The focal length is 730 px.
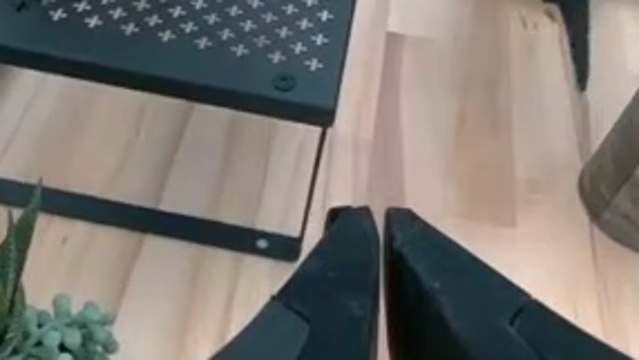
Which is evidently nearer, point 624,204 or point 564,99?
point 624,204

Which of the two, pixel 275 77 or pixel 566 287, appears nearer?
pixel 275 77

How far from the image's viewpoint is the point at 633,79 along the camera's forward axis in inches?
21.06

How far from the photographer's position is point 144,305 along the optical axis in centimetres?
38.2

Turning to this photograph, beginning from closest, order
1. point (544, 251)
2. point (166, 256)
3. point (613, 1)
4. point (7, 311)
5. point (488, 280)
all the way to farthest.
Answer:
point (488, 280) < point (7, 311) < point (166, 256) < point (544, 251) < point (613, 1)

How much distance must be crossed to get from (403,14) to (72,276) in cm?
30.8

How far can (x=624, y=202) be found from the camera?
0.42 metres

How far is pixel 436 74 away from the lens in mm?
510

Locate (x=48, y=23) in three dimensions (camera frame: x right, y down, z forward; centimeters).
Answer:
(-11.5, -6.6, 30.1)

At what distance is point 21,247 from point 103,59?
83 millimetres

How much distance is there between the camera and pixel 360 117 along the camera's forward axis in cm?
47.8

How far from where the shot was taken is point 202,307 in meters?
0.39

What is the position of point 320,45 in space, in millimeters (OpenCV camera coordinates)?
(1, -59, 314)

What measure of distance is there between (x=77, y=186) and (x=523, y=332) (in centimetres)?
38.4

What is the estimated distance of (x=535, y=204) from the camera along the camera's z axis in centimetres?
45.4

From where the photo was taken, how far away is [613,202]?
0.43 meters

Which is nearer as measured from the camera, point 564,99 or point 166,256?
point 166,256

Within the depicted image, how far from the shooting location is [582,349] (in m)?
0.07

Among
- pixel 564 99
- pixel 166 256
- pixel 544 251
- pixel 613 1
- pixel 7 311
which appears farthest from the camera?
pixel 613 1

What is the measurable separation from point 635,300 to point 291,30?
258 millimetres

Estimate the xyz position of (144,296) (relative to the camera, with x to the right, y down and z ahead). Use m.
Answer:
(-0.092, 0.060, 0.385)

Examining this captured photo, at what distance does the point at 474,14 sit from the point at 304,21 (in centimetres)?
27.3

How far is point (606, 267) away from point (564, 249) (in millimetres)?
26
